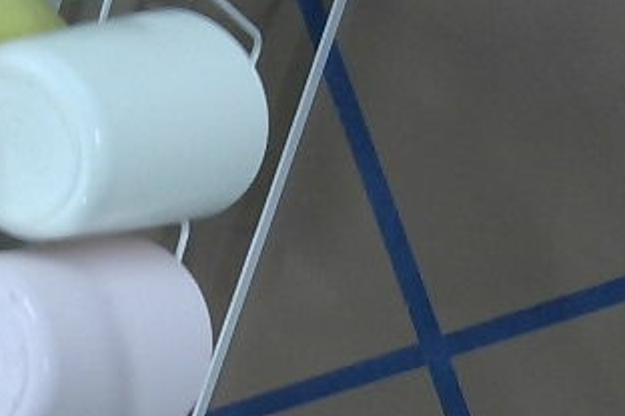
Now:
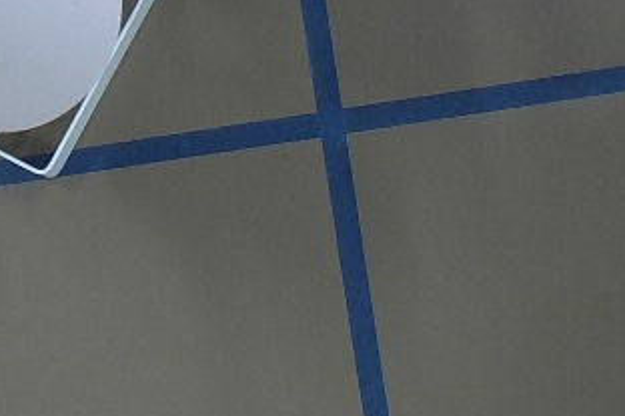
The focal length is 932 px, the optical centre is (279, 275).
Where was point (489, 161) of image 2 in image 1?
[595, 361]
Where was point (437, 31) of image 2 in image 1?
[519, 246]
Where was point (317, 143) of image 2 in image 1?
[424, 370]
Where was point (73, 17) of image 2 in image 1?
[164, 364]
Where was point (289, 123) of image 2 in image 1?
[394, 356]
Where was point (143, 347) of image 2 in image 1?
out of view
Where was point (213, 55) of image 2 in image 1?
[315, 306]
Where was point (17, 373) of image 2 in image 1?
out of view
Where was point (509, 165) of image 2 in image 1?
[616, 362]
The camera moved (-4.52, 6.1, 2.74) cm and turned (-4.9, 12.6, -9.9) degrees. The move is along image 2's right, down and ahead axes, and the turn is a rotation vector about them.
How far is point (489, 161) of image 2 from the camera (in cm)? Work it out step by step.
Same point in image 1: (595, 361)
Lens distortion: small
Without the rotation = (595, 361) rotated by (4.9, -12.6, 9.9) degrees = (367, 312)
Parallax in y = 312 - 161 = 151 px
Pixels from centre = 312 - 275 = 37 px
Depth = (focal length · move down - pixels from centre · move ahead) / parallax = (932 · 6.1 - 37 · 2.74) / 151 = (5685.2 - 101.38) / 151 = 5583.82 / 151 = 37.0 cm
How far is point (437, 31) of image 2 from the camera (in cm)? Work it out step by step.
Same point in image 1: (519, 246)
Lens distortion: small
Without the rotation = (519, 246) rotated by (4.9, -12.6, 9.9) degrees = (319, 191)
Parallax in y = 191 - 31 = 160 px
Pixels from centre = 191 - 275 = -84 px
Depth = (focal length · move down - pixels from centre · move ahead) / parallax = (932 · 6.1 - (-84) · 2.74) / 160 = (5685.2 - (-230.16)) / 160 = 5915.36 / 160 = 37.0 cm
